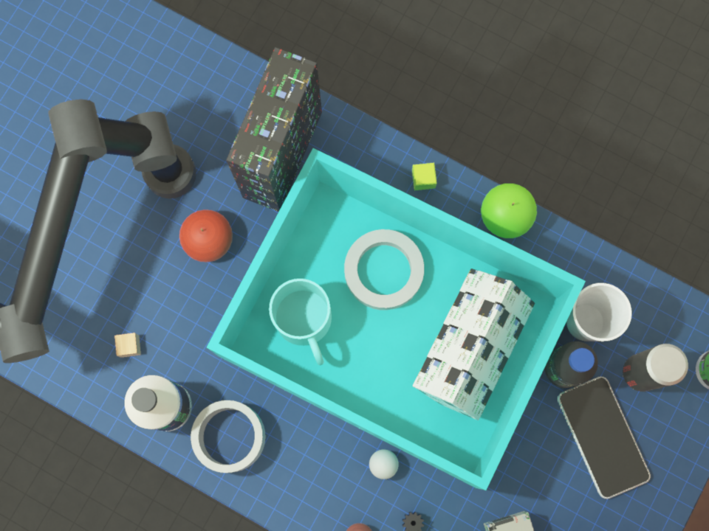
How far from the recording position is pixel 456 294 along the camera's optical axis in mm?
1512

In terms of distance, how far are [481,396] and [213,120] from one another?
556 mm

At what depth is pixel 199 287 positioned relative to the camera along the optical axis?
1518mm

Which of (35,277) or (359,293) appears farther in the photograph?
(359,293)

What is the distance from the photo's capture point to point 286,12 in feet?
7.753

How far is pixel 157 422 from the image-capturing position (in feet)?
4.456

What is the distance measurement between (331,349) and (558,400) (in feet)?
1.060

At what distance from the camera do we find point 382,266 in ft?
4.984

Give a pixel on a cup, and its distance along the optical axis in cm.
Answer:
(600, 313), 150.5 cm

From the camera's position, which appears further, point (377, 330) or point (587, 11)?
point (587, 11)

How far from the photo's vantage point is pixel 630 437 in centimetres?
146.9

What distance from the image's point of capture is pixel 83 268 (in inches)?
59.98

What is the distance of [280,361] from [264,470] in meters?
0.153

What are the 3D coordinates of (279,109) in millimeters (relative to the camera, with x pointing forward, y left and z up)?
(1356, 95, 198)

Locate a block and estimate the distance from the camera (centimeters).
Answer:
(128,345), 147.5 centimeters

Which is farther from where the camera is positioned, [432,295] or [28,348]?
[432,295]

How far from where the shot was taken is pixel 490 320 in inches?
55.31

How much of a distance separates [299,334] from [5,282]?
426 mm

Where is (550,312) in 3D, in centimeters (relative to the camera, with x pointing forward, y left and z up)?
(150.7, -27.6, -6.6)
